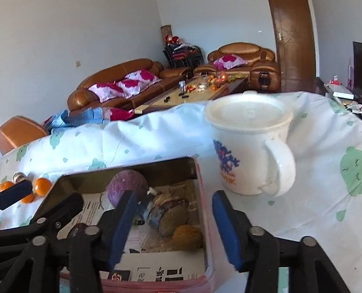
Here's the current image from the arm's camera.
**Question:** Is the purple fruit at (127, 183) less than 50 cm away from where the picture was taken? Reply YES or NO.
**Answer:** YES

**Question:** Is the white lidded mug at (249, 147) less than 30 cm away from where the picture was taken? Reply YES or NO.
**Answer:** YES

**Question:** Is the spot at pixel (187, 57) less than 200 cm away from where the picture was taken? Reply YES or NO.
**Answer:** NO

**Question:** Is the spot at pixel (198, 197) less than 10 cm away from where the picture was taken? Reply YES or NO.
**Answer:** NO

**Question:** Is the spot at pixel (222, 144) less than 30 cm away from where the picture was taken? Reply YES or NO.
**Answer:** YES

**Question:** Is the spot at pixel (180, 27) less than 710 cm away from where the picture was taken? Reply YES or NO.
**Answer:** YES

